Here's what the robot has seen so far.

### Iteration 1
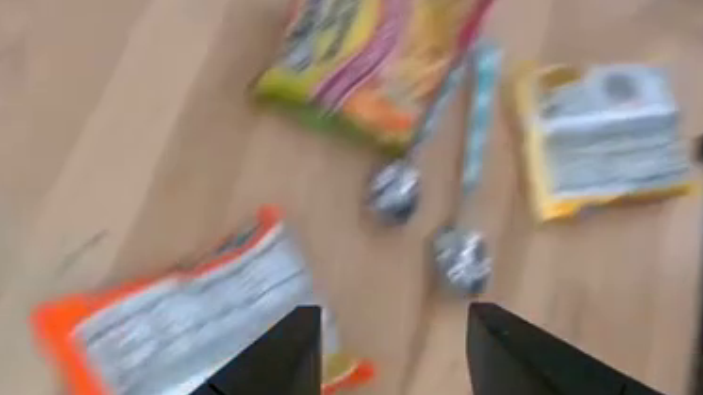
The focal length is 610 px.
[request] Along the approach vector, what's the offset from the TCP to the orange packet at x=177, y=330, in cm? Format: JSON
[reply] {"answer_cm": 17.8}

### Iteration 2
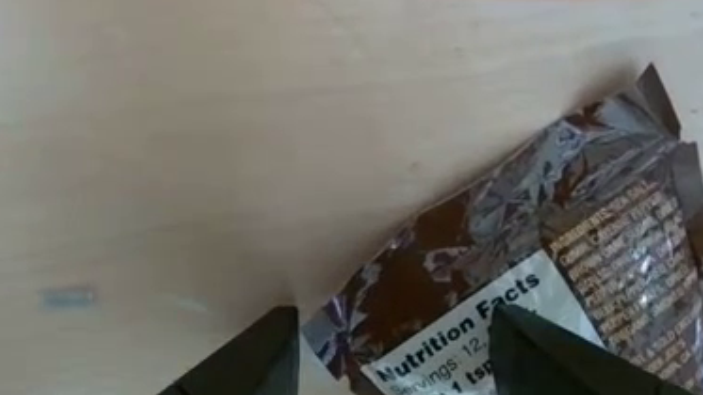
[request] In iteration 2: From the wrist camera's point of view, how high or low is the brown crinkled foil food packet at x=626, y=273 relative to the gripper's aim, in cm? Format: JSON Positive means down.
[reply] {"down_cm": -1.1}
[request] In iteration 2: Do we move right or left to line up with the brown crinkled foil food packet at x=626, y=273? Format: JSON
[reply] {"answer": "right"}
